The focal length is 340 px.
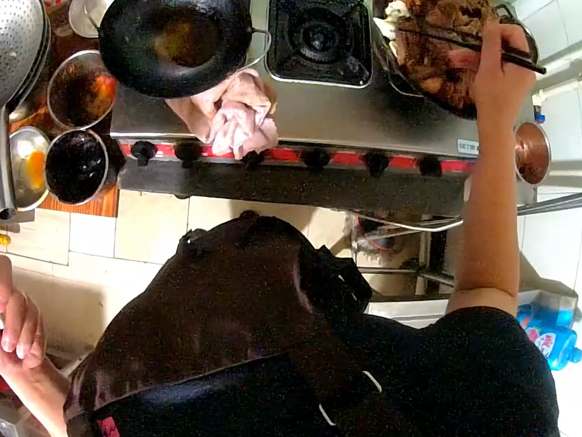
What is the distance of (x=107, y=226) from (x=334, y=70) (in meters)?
1.228

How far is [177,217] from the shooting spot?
1336 mm

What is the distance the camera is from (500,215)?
320 mm

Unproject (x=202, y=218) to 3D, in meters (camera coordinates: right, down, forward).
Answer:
(-0.369, 0.002, 1.387)

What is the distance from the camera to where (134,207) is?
1317 millimetres

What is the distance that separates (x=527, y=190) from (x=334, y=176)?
551 mm

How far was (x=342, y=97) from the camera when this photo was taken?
1.732ft

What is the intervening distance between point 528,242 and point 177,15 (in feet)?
3.600

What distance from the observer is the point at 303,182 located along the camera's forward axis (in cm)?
59.9

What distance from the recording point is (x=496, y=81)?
0.266m

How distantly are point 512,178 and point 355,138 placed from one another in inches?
11.33

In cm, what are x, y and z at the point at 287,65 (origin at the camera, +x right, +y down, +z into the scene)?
(-0.3, -24.7, 51.0)

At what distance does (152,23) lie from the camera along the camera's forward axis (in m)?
0.422

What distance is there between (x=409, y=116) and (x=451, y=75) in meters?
0.122

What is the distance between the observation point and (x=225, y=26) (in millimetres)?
464

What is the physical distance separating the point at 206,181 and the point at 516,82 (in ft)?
1.654

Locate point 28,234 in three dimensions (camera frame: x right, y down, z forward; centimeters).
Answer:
(-123.2, 10.5, 124.3)

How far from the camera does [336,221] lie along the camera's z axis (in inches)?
55.49
